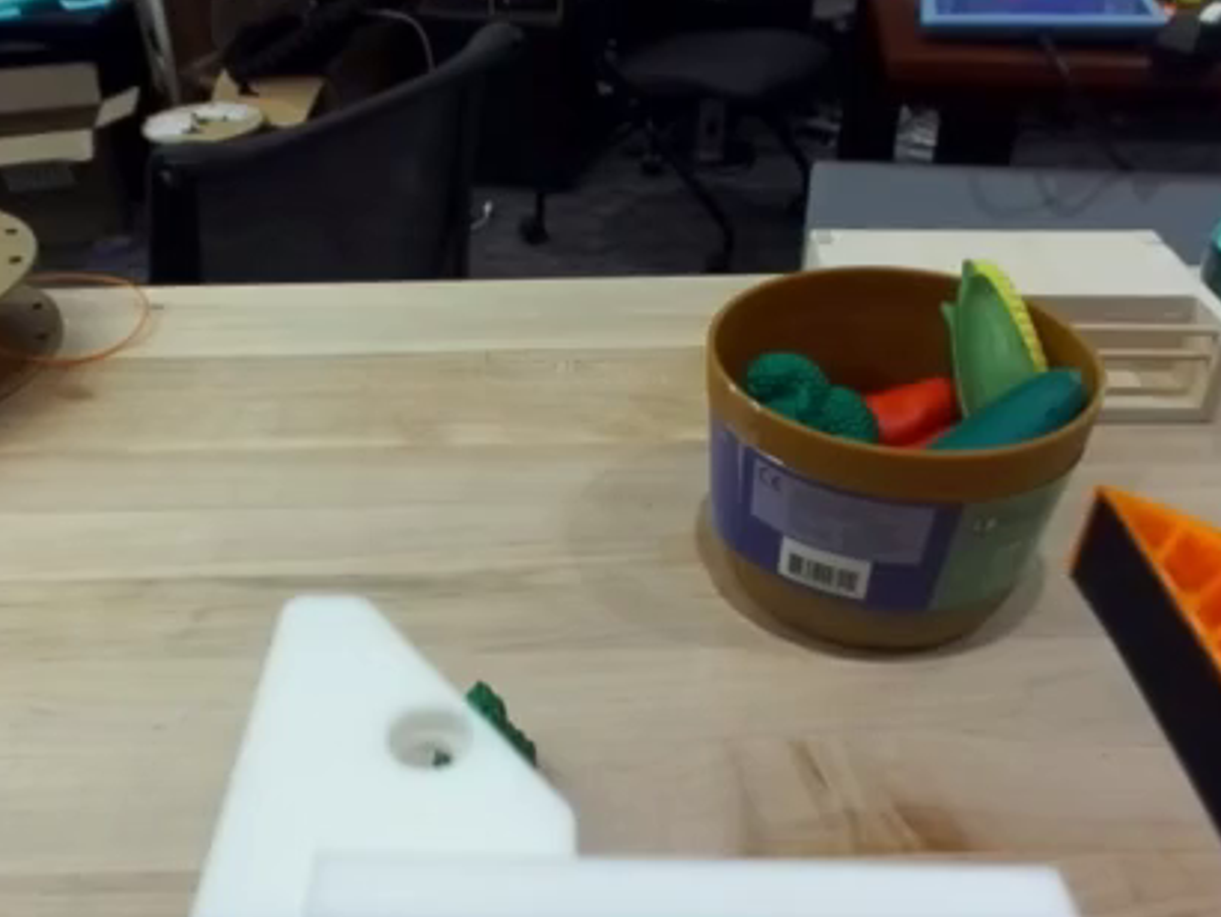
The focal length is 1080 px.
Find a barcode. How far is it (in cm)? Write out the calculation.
Location: (820, 570)
Edge pixels: (777, 556), (868, 584)
Apparent size = sqrt((868 - 777)^2 + (584 - 556)^2) = 95 px
Actual size: about 3.2 cm
Distance = focal length * actual size / apparent size = 1080 * 3.2 / 95 = 36.4 cm
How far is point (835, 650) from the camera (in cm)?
40.5
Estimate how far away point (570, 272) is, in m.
2.695
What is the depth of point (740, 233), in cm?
281.6
